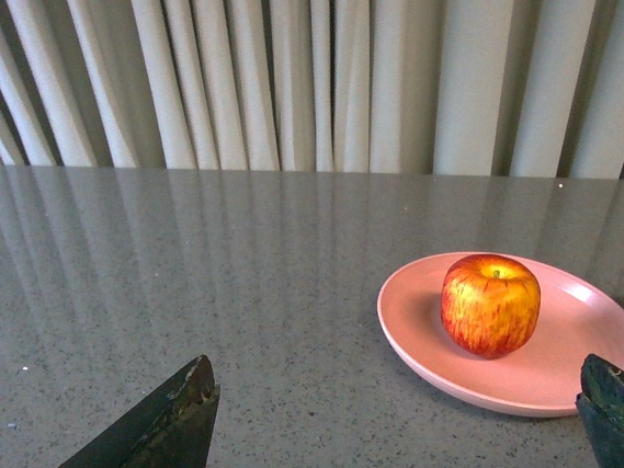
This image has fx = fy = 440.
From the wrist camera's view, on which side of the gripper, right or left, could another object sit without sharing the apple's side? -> left
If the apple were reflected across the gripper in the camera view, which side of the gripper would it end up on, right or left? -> left
